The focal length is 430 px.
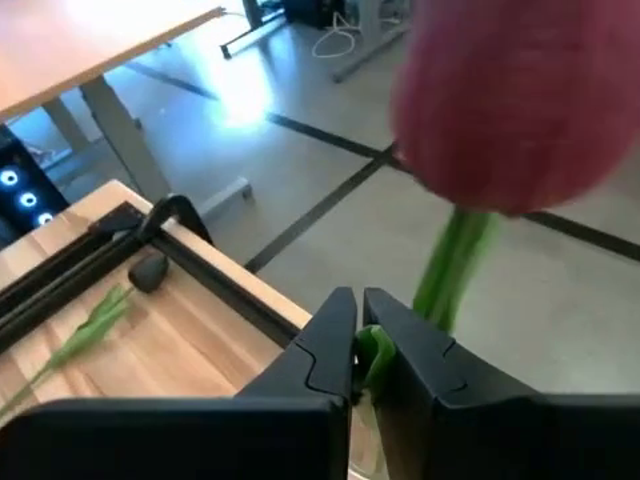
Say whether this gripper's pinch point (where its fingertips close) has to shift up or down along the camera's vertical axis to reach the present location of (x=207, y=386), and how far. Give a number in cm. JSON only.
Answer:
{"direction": "down", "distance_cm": 11.3}

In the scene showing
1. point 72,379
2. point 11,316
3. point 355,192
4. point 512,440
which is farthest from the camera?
point 355,192

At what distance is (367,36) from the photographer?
2.757 meters

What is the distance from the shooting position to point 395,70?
2.539m

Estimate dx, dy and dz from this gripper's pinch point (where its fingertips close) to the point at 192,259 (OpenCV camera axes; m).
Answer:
(-0.156, 0.004, 0.384)

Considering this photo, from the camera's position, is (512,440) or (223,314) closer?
(512,440)

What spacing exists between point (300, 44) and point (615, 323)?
268.1 cm

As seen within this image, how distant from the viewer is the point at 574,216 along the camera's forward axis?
4.965ft

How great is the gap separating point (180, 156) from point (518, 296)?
1821mm

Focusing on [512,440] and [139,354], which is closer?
[512,440]

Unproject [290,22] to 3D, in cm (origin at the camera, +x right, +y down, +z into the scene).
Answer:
(-23.4, -171.0, 337.5)

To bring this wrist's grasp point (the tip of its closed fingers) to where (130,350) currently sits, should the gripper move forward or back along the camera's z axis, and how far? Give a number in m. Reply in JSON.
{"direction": "forward", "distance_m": 0.327}

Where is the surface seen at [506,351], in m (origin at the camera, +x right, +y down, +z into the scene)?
(0.531, 0.317, 1.230)

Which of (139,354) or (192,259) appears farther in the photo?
(192,259)

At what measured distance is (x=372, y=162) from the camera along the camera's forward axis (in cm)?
196.8

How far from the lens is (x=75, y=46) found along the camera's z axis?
124.5 centimetres

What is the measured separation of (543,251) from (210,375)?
1346 mm

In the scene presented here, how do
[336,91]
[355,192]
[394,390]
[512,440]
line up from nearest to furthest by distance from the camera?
[512,440]
[394,390]
[355,192]
[336,91]

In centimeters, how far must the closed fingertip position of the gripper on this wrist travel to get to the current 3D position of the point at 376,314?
1.8

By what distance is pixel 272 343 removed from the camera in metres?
0.407

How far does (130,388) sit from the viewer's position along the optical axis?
405 millimetres

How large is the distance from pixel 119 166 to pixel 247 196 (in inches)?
35.18

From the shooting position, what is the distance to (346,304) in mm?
95

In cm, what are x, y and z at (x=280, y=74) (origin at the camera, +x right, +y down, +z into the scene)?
(-25.6, -108.6, 282.6)

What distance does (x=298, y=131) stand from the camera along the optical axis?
7.499ft

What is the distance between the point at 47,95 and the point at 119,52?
0.688 feet

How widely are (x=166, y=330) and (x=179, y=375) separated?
59mm
